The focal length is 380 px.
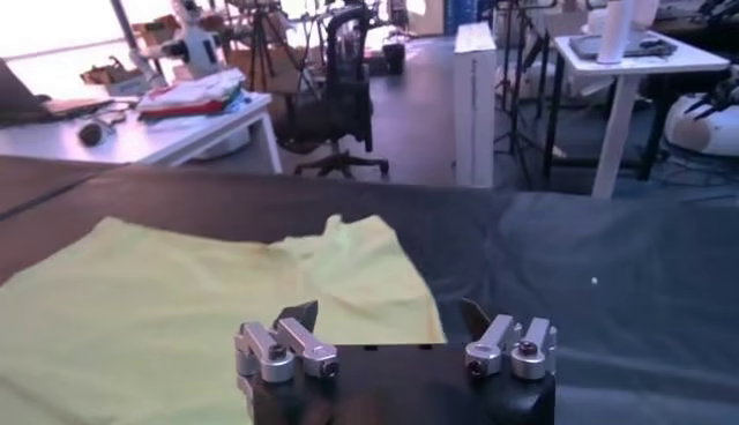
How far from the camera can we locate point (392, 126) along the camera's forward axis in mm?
3179

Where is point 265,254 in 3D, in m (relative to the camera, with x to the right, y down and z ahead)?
(-0.138, 0.046, 0.493)

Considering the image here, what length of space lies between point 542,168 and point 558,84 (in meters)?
0.509

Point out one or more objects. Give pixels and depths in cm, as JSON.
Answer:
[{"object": "T-shirt", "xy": [174, 300], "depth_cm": 43.7}]

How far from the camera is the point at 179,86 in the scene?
116.9cm

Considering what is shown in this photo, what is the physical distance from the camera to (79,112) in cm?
134.4

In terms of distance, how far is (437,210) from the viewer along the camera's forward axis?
542 mm

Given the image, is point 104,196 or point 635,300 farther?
point 104,196

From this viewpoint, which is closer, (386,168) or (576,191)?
(576,191)

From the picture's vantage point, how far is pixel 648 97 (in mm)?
2909

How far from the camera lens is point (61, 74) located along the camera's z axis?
126.67 inches

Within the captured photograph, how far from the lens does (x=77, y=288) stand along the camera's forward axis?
1.561 feet

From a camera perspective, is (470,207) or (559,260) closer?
(559,260)

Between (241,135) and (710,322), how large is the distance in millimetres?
3007

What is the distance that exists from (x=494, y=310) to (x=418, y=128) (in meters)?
2.848

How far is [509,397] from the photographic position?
0.136 meters

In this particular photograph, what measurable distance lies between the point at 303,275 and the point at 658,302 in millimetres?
367

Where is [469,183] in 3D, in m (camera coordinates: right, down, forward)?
(0.321, -0.117, 1.244)
